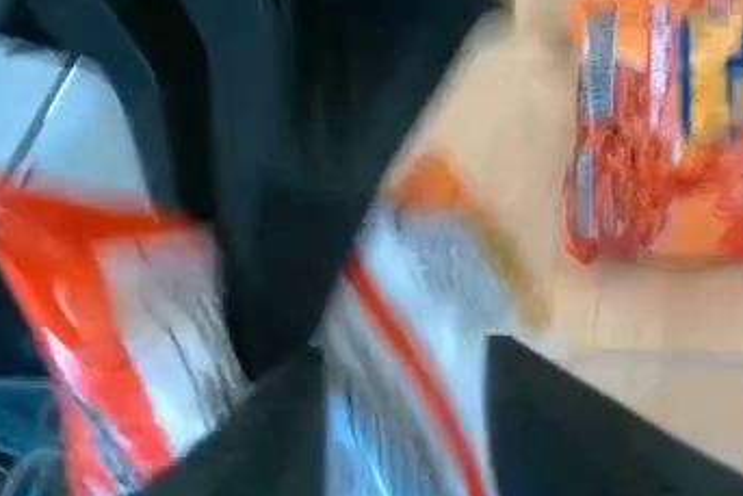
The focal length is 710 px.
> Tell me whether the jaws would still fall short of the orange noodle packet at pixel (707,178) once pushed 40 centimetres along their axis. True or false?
False.
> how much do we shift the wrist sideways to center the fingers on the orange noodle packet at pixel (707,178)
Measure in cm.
Best guess: 14.6 centimetres to the right.
